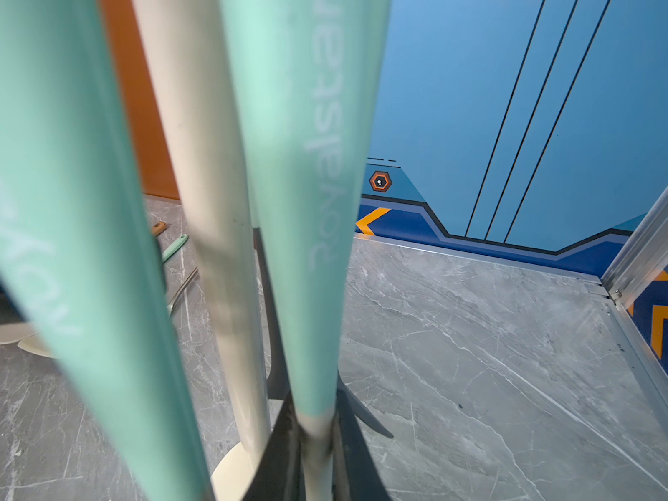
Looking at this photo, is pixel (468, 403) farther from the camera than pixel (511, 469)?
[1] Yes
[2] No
[1] Yes
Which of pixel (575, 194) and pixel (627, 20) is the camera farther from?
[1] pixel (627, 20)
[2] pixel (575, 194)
[2] pixel (575, 194)
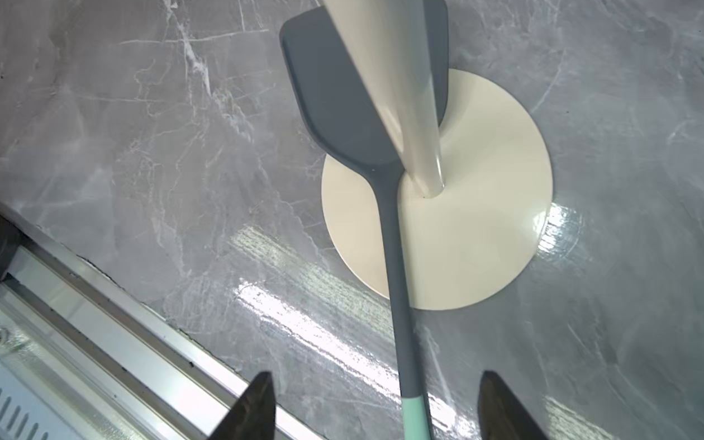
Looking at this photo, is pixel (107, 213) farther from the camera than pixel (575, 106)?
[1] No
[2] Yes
[2] Yes
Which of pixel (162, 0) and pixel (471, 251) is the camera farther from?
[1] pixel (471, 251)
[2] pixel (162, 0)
[2] pixel (162, 0)
